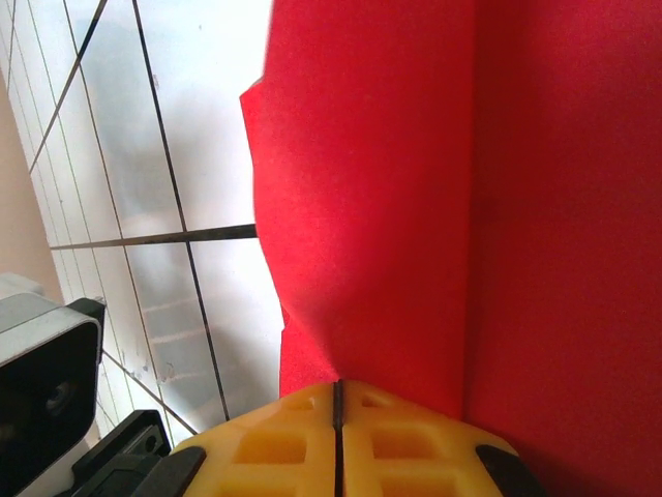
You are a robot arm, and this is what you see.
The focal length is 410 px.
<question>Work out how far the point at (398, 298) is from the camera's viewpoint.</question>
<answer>3.0 inches</answer>
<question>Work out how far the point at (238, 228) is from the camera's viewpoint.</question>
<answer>4.8 inches</answer>
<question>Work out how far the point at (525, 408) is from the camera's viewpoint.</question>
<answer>2.4 inches</answer>
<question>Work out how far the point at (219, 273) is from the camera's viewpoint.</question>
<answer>5.5 inches</answer>
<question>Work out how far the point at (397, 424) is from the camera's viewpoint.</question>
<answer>2.8 inches</answer>
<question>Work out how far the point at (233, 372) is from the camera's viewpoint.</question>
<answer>5.9 inches</answer>
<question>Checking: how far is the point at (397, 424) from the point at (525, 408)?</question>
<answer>0.8 inches</answer>
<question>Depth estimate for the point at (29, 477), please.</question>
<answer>4.1 inches</answer>
